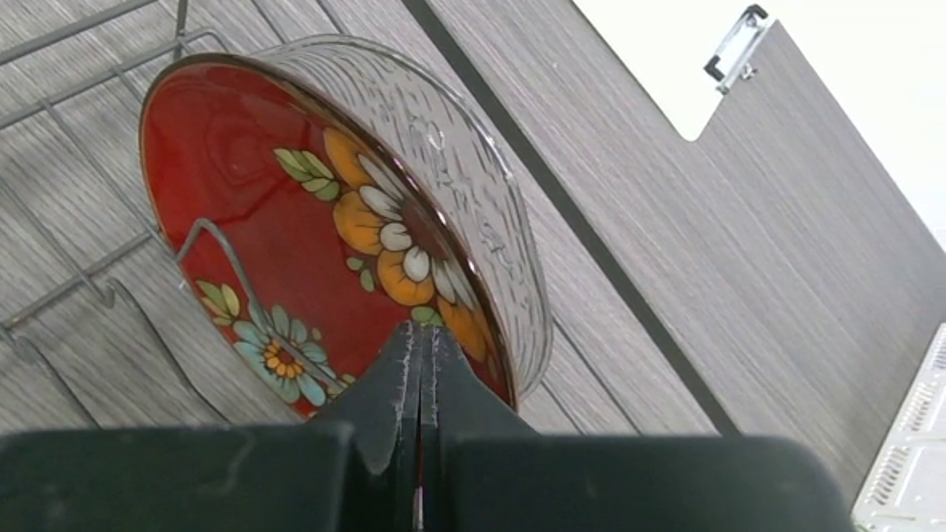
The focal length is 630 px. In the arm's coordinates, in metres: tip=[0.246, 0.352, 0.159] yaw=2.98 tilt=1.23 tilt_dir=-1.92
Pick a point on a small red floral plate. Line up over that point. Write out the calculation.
Small red floral plate: pixel (344, 251)
Going straight down, the gripper lands at: (283, 390)
Offset right in the picture ~ -0.008 m (measured in the arm's xy plane; from this camera angle, the point appears right of the landing spot)
Offset up in the picture ~ 0.032 m
Picture right, in the arm's axes = (cos(yaw), sin(yaw)) = (cos(2.98), sin(2.98)) = (-0.987, 0.161)
Picture up, in the arm's axes = (-sin(yaw), cos(yaw)) = (-0.161, -0.987)
Move = offset right * picture right + offset up * picture up = -0.008 * (-0.987, 0.161) + 0.032 * (-0.161, -0.987) = (0.003, -0.033) m
New position = tip + move = (0.246, 0.352) + (0.003, -0.033) = (0.249, 0.319) m
Length of the move = sqrt(0.003**2 + (-0.033)**2) = 0.033 m
Lined up before the move (within 0.02 m)? 0.033 >= 0.02, so no
